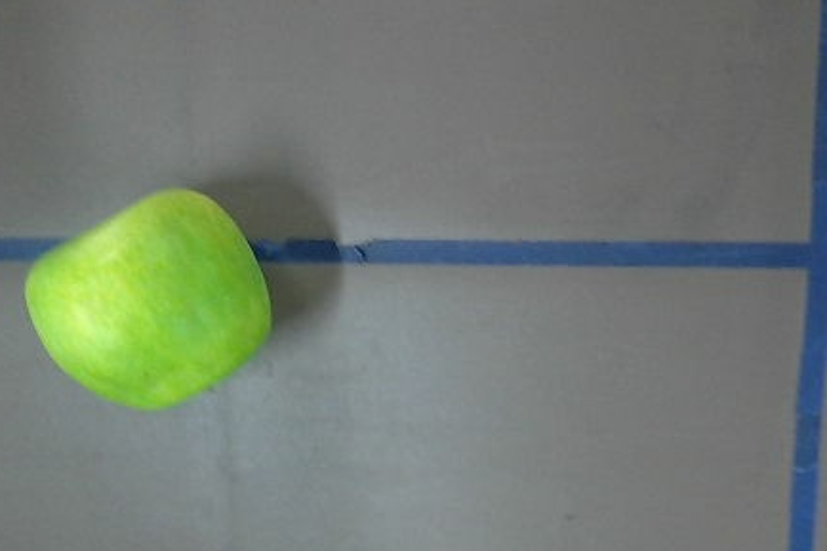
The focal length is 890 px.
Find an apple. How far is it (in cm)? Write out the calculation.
Position in the image: (149, 307)
Endpoints: (54, 360), (251, 252)
Size in the image = sqrt((251 - 54)^2 + (360 - 252)^2) = 225 px
True size ≈ 7.7 cm
Distance = focal length * true size / size in the image = 890 * 7.7 / 225 = 30.5 cm
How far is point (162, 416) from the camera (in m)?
0.386
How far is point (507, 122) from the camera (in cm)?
34.1
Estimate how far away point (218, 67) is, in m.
0.352
